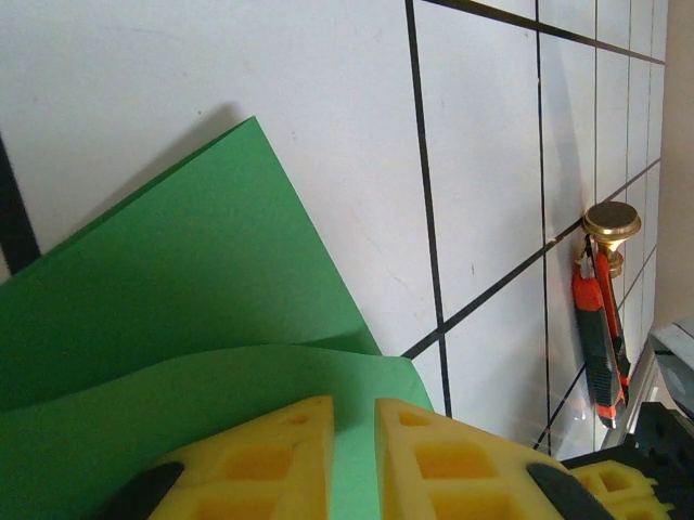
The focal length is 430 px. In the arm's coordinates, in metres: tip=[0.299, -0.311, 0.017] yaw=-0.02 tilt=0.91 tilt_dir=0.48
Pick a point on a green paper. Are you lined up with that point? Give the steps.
Green paper: at (71, 449)
Spot straight below the gripper: (338, 413)
Offset right in the picture ≈ -0.052 m
Offset up in the picture ≈ 0.012 m, ignoring height (the point only appears below the landing spot because of the viewpoint)
Picture right, in the arm's axes = (cos(yaw), sin(yaw)) = (cos(-0.02), sin(-0.02)) = (1.000, -0.020)
Picture up, in the arm's axes = (-sin(yaw), cos(yaw)) = (0.020, 1.000)
Move = offset right × picture right + offset up × picture up = -0.052 × (1.000, -0.020) + 0.012 × (0.020, 1.000) = (-0.052, 0.013) m
Goal = tip + move = (0.299, -0.311) + (-0.052, 0.013) = (0.247, -0.298) m
Length of the move = √((-0.052)² + 0.013²) = 0.054 m
Lined up (within 0.02 m)? 0.054 ≥ 0.02, so no
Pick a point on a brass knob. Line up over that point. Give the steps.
Brass knob: at (613, 222)
Spot straight below the gripper: (338, 413)
Offset right in the picture ≈ 0.210 m
Offset up in the picture ≈ 0.047 m
Picture right, in the arm's axes = (cos(yaw), sin(yaw)) = (cos(-0.02), sin(-0.02)) = (1.000, -0.020)
Picture up, in the arm's axes = (-sin(yaw), cos(yaw)) = (0.020, 1.000)
Move = offset right × picture right + offset up × picture up = 0.210 × (1.000, -0.020) + 0.047 × (0.020, 1.000) = (0.211, 0.043) m
Goal = tip + move = (0.299, -0.311) + (0.211, 0.043) = (0.510, -0.268) m
Length of the move = √(0.211² + 0.043²) = 0.215 m
Lined up before moving (within 0.02 m)? 0.215 ≥ 0.02, so no
